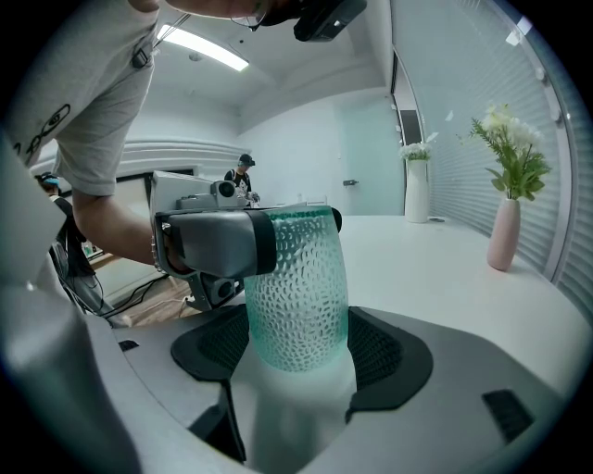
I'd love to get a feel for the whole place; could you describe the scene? This is a bright, white-walled room seen through a fisheye lens, with a translucent green textured glass vessel close to the camera's gripper. Someone in a light T-shirt leans in from the left with a grey gripper device at the vessel, and a person in a dark cap is farther back. On the white table to the right are a white vase and a pink vase, both holding flowers and greenery.
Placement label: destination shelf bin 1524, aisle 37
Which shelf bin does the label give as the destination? The label gives shelf bin 1524.
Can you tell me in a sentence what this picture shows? A gripper's-eye view shows a textured, greenish glass vessel held over a white table, with flower vases and people in the background.
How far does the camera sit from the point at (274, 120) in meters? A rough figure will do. Roughly 2.1 m.
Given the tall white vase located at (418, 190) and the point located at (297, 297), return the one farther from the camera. The tall white vase.
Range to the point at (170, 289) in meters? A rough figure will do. Roughly 1.5 m.
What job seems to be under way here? A textured glass vessel is being handled with grippers at a white table.
